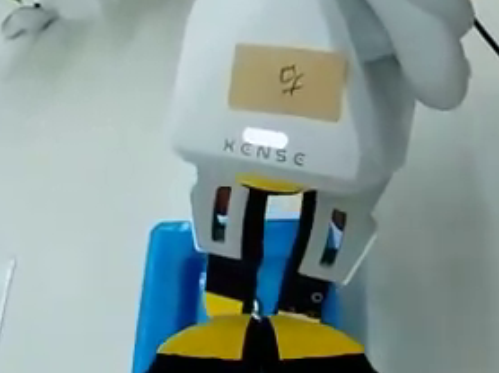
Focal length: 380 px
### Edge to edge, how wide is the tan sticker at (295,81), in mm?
15mm.

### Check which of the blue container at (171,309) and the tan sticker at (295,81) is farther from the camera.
The blue container.

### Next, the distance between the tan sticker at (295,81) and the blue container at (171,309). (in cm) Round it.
22cm.

